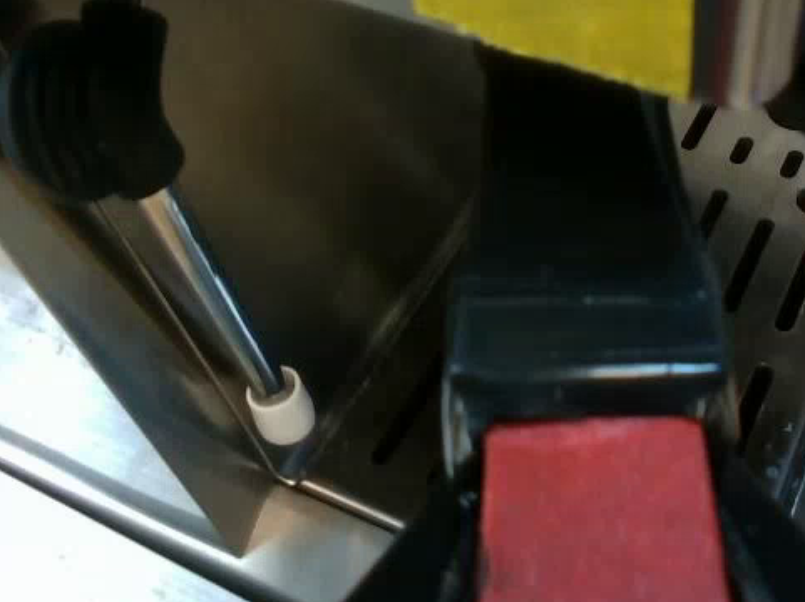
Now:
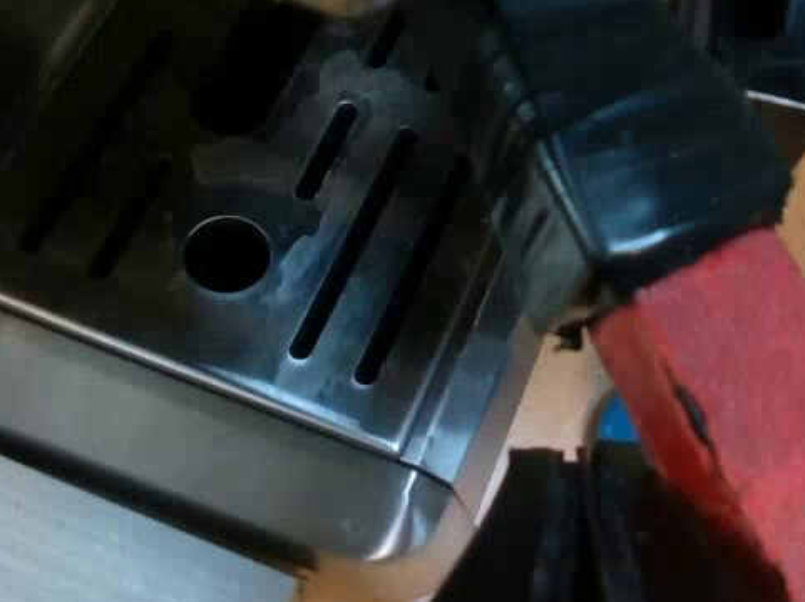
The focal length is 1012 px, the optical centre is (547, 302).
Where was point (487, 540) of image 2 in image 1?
on the gripper
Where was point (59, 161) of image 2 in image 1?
[416, 386]
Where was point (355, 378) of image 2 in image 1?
hidden
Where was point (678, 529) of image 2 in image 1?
on the gripper
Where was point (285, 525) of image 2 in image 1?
out of view
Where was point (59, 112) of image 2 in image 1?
[418, 347]
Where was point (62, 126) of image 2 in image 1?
[420, 357]
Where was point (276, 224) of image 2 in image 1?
hidden
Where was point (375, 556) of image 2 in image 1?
out of view
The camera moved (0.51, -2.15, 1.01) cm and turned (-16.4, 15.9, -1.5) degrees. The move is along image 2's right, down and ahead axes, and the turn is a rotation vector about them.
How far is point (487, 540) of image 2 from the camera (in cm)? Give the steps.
In image 1: it moves with the camera, so can't triangulate
Depth ≈ 9.4 cm
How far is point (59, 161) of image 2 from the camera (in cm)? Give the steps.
In image 1: (416, 386)
Lens distortion: small
Corrected for the turn = (416, 386) rotated by (16.4, -15.9, 1.5) degrees = (106, 78)
Disparity in y = 78 - 161 = -83 px
Pixels from centre = 78 - 302 = -224 px
Depth = (focal length · move down - pixels from centre · move ahead) / disparity = (1012 · (-2.15) - (-224) · 1.01) / (-83) = (-2175.8 - (-226.24)) / (-83) = -1949.56 / (-83) = 23.5 cm
